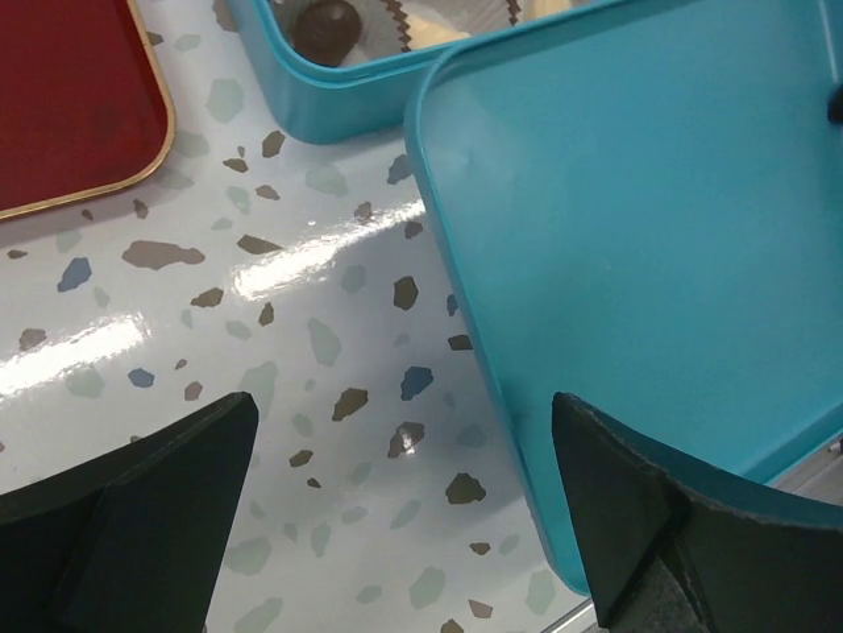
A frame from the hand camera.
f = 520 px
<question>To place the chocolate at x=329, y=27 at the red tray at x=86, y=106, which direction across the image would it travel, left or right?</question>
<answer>Left.</answer>
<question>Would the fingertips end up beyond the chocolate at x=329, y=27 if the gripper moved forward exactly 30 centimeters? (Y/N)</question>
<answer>Y.</answer>
